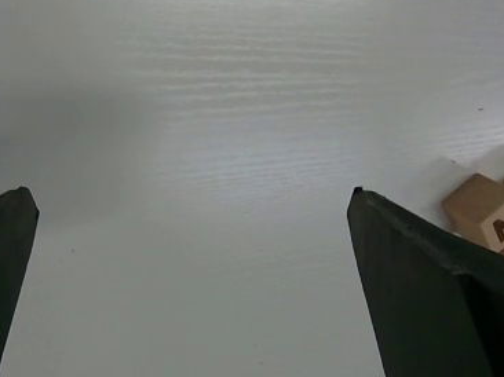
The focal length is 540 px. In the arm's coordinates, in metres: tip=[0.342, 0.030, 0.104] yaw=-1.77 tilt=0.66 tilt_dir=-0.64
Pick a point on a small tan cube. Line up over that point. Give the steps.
Small tan cube: at (485, 211)
Where the gripper would land: (126, 119)
Error right in the image ≈ 0.196 m
Error up in the image ≈ -0.067 m
Image right, in the arm's axes = (cos(yaw), sin(yaw)) = (cos(-1.77), sin(-1.77)) = (-0.198, -0.980)
Image up, in the arm's axes = (-sin(yaw), cos(yaw)) = (0.980, -0.198)
Move = error right · image right + error up · image up = 0.196 · (-0.198, -0.980) + (-0.067) · (0.980, -0.198) = (-0.104, -0.179) m
New position = tip + move = (0.342, 0.030) + (-0.104, -0.179) = (0.238, -0.149) m
Length of the move = √((-0.104)² + (-0.179)²) = 0.207 m
Lined up before the move (within 0.02 m)? 0.207 ≥ 0.02, so no
